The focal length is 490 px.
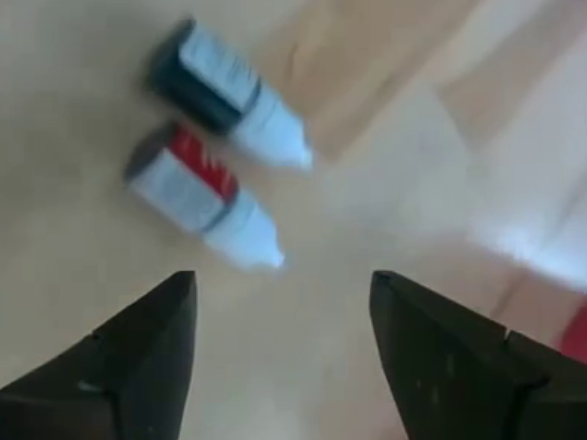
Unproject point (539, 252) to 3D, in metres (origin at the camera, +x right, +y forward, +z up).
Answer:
(0.103, 0.214, -0.013)

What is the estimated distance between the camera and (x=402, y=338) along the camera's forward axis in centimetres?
9.3

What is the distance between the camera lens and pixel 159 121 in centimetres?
12.2

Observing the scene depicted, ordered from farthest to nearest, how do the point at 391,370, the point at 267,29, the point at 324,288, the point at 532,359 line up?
1. the point at 324,288
2. the point at 267,29
3. the point at 391,370
4. the point at 532,359

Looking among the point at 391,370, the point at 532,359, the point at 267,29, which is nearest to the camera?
the point at 532,359

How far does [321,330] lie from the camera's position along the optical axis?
0.525ft

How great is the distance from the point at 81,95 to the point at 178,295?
0.057m

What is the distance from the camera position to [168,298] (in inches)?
3.48

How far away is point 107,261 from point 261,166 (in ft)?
0.163

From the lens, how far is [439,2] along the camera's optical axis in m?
0.166

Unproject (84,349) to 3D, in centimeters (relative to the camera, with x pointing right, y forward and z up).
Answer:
(-3.0, 6.7, -1.8)

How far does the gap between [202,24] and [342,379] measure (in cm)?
12.0

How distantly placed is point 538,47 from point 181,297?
0.574 ft

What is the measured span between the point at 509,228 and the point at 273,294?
0.353 ft

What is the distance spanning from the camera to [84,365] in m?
0.062

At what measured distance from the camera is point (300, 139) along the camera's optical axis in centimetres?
13.2

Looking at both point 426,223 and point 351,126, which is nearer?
point 351,126

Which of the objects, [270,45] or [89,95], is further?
[270,45]

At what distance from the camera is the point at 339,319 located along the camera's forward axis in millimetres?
163

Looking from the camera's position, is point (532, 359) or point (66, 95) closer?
point (532, 359)

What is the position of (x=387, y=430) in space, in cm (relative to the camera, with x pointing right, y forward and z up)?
(3.4, 18.3, -7.7)

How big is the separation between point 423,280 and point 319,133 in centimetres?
6.9

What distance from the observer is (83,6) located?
0.358 feet
